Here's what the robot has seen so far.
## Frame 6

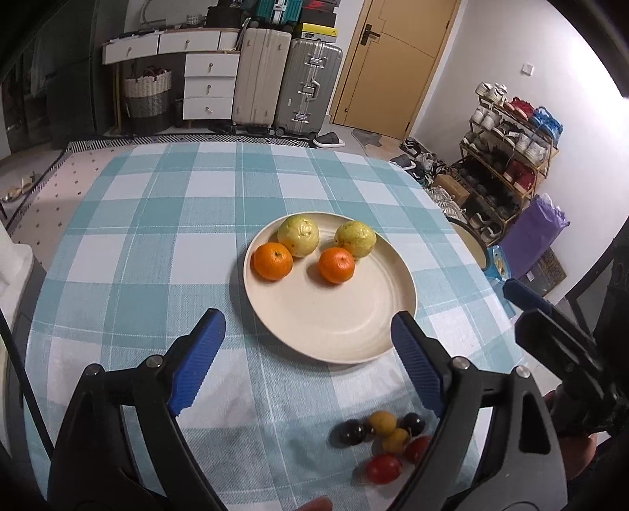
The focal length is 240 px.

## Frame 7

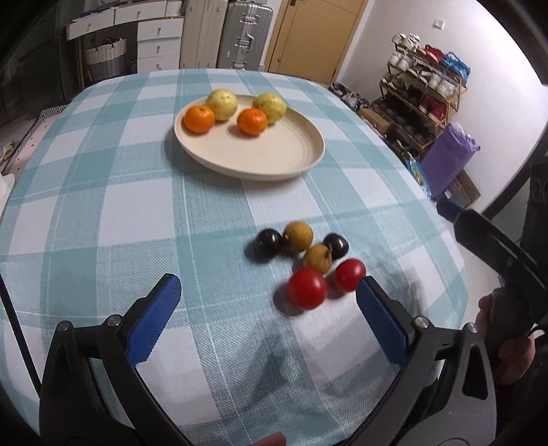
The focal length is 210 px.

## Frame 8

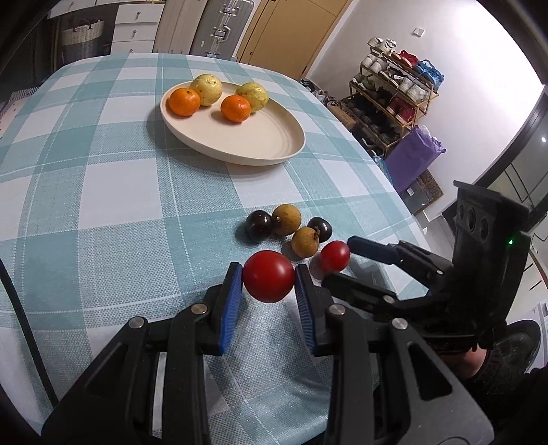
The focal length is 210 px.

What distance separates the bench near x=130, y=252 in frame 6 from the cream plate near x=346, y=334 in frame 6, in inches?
10.5 inches
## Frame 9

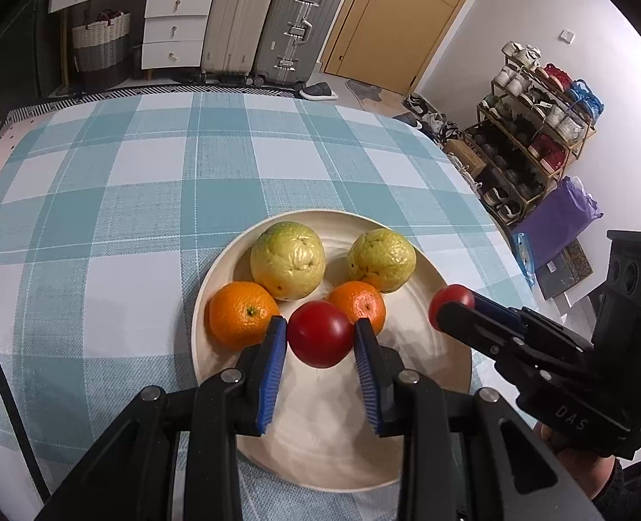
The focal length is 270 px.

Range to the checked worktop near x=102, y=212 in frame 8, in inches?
5.2 inches
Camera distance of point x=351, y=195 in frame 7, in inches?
10.1 inches
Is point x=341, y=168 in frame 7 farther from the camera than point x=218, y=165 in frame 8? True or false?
True
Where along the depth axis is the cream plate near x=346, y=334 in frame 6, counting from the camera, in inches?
9.2 inches
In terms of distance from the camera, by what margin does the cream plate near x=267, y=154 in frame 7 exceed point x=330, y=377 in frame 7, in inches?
5.2 inches
